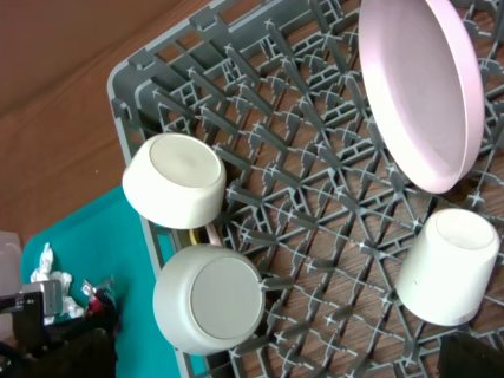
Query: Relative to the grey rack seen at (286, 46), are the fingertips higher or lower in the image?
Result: Lower.
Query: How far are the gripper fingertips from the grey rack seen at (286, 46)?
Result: About 41.8 centimetres.
